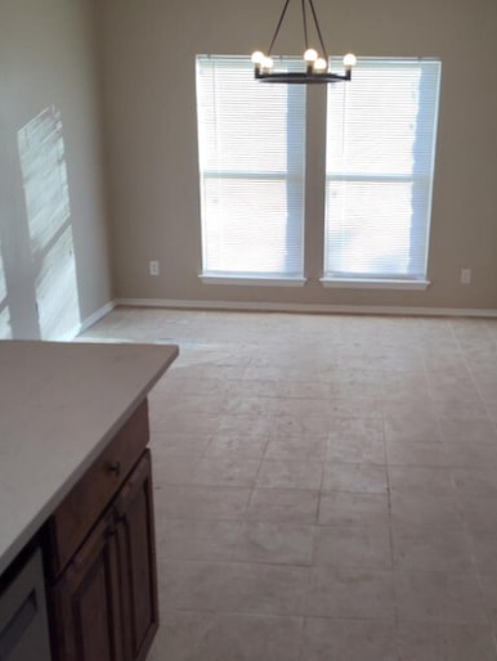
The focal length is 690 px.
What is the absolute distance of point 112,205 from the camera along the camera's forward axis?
20.0 feet

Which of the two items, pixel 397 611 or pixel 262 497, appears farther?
pixel 262 497

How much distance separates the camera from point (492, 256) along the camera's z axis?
5.70 meters

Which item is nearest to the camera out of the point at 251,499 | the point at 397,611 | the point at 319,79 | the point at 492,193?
the point at 397,611

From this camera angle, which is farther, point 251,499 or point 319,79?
point 319,79

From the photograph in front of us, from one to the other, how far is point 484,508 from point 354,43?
13.2ft

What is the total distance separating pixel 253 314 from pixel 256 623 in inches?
157

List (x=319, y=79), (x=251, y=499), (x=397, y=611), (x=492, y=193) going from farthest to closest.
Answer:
(x=492, y=193)
(x=319, y=79)
(x=251, y=499)
(x=397, y=611)

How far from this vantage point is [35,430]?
144 cm

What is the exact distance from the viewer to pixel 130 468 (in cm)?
171

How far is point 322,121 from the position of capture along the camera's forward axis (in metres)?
5.66

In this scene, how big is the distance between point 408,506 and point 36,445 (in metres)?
1.94

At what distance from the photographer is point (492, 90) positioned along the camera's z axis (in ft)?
17.8

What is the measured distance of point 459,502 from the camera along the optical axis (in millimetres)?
2888

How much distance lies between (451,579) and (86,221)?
164 inches

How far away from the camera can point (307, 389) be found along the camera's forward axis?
4258 millimetres

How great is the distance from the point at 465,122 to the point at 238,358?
105 inches

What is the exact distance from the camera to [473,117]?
18.0 ft

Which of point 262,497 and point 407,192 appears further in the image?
point 407,192

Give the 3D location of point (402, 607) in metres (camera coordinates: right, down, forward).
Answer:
(0.52, 0.94, 2.22)

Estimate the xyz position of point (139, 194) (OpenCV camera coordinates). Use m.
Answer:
(-0.91, -1.14, 6.06)

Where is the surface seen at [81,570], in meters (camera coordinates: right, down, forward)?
(-0.33, 0.48, 1.38)

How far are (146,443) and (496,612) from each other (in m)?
1.31
